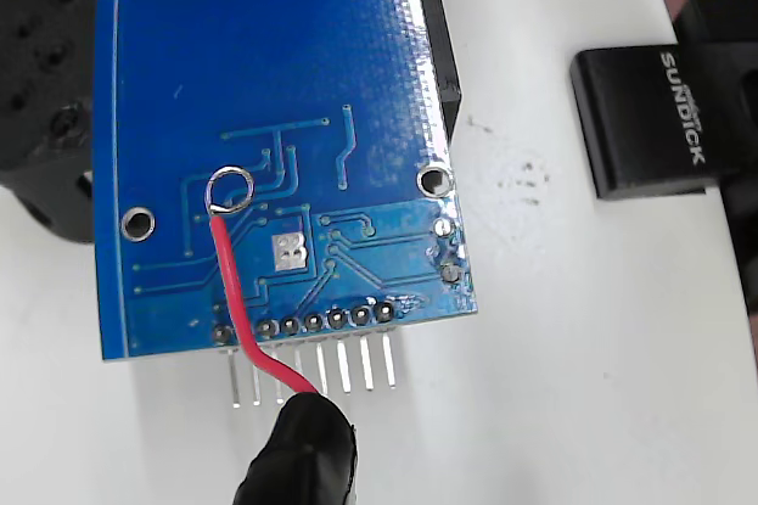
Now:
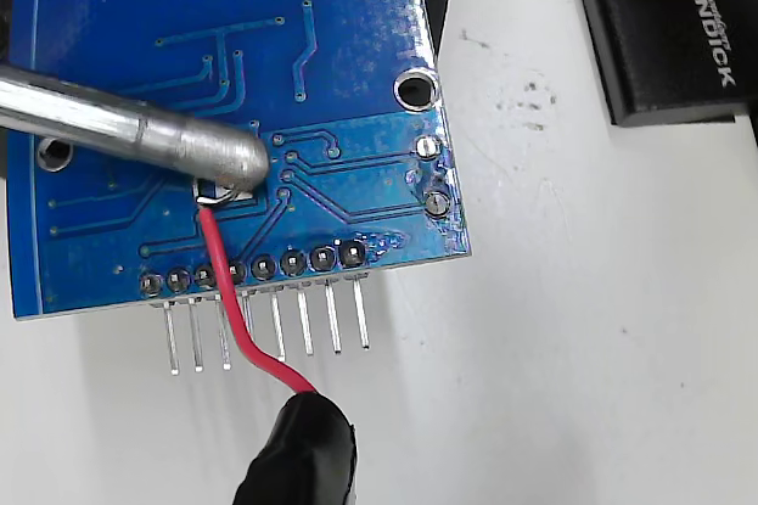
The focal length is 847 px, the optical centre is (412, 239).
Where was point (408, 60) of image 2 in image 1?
[428, 156]
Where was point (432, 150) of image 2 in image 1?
[447, 230]
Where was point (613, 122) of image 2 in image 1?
[598, 196]
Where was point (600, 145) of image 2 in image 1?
[586, 216]
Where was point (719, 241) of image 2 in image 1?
[689, 298]
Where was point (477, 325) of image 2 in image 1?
[481, 371]
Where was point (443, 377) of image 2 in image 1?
[452, 414]
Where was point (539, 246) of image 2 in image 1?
[533, 304]
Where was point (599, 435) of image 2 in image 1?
[584, 463]
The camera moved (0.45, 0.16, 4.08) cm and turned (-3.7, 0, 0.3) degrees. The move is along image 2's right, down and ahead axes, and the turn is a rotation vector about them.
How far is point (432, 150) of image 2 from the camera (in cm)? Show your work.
In image 1: (447, 230)
Lens distortion: small
With the camera's turn undone = (447, 230) rotated by (3.7, 0, -0.3) degrees = (447, 175)
Shift in y = 175 − 150 = 25 px
Pixels from centre = 175 − 239 = -64 px
Depth = (focal length × move down − pixels from centre × move ahead) ÷ shift = (847 × 0.16 − (-64) × 4.08) ÷ 25 = (135.52 − (-261.12)) ÷ 25 = 396.64 ÷ 25 = 15.9 cm
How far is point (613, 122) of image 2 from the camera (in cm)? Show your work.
In image 1: (598, 196)
Lens distortion: too large to triangulate
Depth by eye ≈ 23.4 cm
